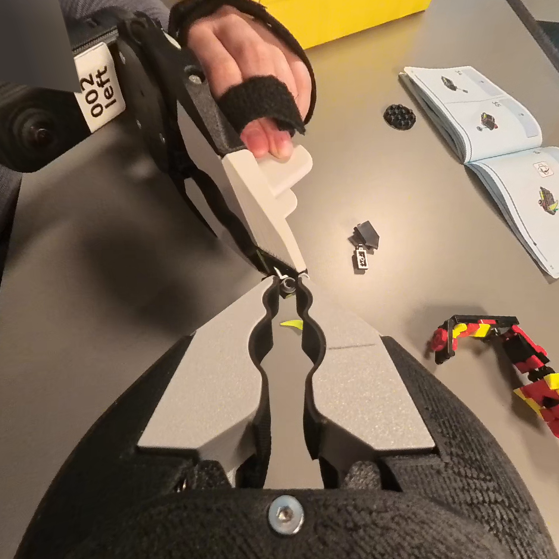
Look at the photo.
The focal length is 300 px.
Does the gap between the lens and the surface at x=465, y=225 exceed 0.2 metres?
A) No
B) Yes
B
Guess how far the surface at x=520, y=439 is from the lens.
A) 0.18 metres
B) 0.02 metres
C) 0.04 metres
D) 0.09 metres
A
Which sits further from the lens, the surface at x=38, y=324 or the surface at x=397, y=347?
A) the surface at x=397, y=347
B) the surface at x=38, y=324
B
